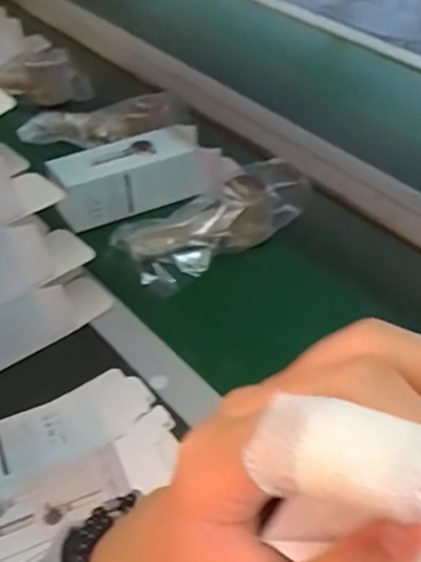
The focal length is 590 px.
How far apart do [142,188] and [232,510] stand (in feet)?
1.944

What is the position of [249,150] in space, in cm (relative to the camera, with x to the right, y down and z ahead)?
(5.0, -16.2, 78.2)

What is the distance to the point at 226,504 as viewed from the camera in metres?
0.135

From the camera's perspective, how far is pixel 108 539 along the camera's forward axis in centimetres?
21.7

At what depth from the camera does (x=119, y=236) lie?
2.130 feet

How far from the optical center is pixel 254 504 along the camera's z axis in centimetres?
13.6

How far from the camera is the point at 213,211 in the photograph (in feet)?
2.083

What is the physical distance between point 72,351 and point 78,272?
0.081 m

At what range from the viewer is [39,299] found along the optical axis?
520mm

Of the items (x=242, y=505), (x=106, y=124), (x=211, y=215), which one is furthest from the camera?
(x=106, y=124)

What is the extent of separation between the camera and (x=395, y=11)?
1240 millimetres

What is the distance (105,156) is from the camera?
26.83 inches

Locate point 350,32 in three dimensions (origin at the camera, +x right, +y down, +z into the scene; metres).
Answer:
(0.277, -0.480, 1.232)

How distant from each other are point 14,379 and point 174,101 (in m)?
0.422

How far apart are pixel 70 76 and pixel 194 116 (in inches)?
9.20

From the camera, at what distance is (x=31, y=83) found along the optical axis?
886 mm

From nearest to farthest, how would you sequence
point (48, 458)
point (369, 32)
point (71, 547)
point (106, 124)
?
point (71, 547) → point (48, 458) → point (106, 124) → point (369, 32)

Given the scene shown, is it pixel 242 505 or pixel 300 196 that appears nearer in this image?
pixel 242 505

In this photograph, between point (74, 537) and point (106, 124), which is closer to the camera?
point (74, 537)

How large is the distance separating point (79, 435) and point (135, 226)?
0.268 m

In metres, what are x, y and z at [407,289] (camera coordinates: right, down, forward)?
(0.232, 0.012, 0.690)

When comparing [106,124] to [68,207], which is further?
[106,124]

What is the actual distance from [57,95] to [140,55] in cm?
14.0
